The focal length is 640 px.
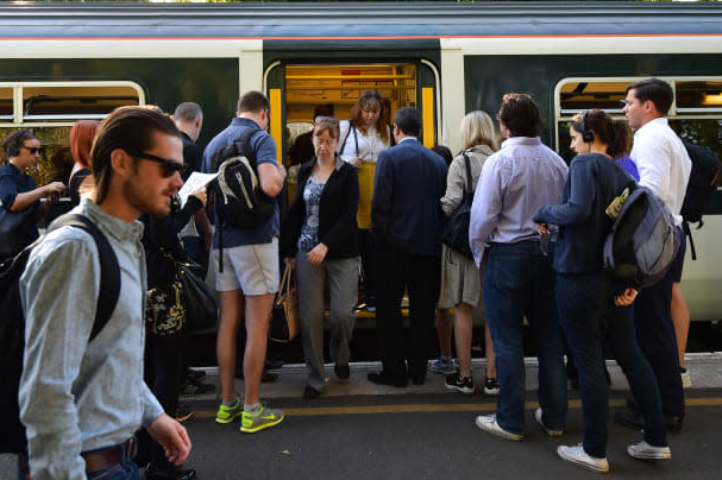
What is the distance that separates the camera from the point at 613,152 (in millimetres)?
3584

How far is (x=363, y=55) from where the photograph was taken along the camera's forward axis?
5.59 meters

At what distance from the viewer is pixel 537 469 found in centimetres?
353

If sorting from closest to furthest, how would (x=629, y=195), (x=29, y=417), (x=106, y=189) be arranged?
(x=29, y=417) < (x=106, y=189) < (x=629, y=195)

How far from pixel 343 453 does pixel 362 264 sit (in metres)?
1.95

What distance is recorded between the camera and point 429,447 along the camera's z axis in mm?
3828

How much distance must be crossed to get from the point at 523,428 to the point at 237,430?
1.79m

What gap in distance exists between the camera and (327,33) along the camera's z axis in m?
5.62

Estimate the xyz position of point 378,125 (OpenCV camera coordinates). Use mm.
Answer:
(154, -985, 5497)

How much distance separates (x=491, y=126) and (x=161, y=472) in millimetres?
3254

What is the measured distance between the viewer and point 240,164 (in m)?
3.91

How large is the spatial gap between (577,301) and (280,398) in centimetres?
231

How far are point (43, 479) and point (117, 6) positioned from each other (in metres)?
5.65

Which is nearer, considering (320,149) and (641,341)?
(641,341)

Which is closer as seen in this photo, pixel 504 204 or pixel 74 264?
pixel 74 264

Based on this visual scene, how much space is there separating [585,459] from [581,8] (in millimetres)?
4472

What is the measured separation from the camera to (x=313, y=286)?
185 inches

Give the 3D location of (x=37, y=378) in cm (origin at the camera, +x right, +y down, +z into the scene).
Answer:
(-68, 29, 136)

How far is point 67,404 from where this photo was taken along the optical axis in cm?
137

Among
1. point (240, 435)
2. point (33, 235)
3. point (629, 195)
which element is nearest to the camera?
point (629, 195)

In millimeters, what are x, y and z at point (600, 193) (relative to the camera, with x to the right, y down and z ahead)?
(1269, -249, 3387)

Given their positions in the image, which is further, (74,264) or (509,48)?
(509,48)

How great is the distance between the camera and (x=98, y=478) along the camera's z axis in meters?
1.53
